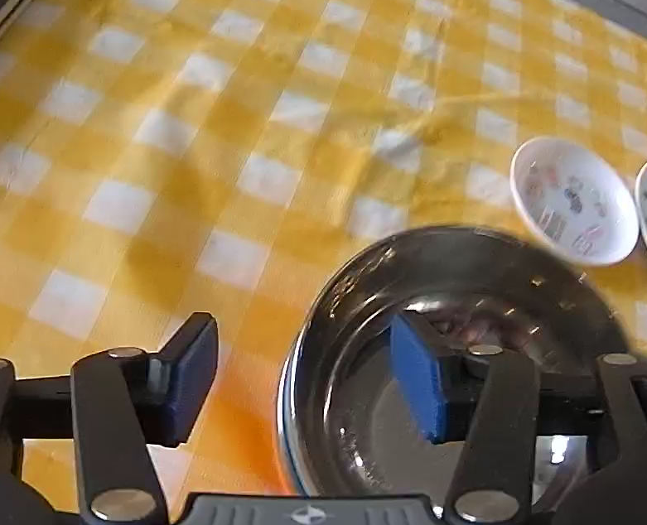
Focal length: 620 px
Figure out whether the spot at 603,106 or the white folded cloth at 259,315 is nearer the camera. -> I can't find the white folded cloth in this picture.
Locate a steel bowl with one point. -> 457,288
